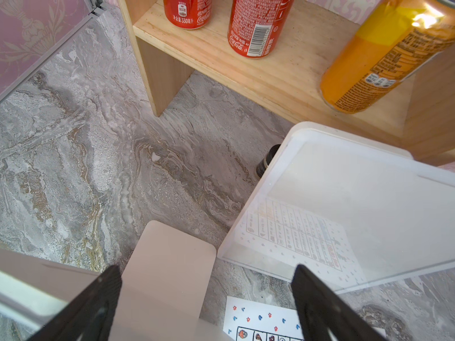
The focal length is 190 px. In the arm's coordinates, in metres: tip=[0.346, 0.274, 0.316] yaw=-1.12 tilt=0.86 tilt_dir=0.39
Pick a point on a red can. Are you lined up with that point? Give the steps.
Red can: pixel (258, 17)
Spot straight below the gripper: (194, 259)
Error right in the image ≈ 0.057 m
Error up in the image ≈ 0.227 m
Image right, in the arm's axes = (cos(yaw), sin(yaw)) = (cos(-1.12), sin(-1.12)) = (0.436, -0.900)
Image up, in the arm's axes = (-sin(yaw), cos(yaw)) = (0.900, 0.436)
Move = error right * image right + error up * image up = 0.057 * (0.436, -0.900) + 0.227 * (0.900, 0.436) = (0.229, 0.048) m
Target = tip + move = (0.346, 0.274) + (0.229, 0.048) = (0.575, 0.322) m
Length of the move = sqrt(0.229^2 + 0.048^2) = 0.234 m
Lined up (within 0.02 m)? 0.234 >= 0.02, so no
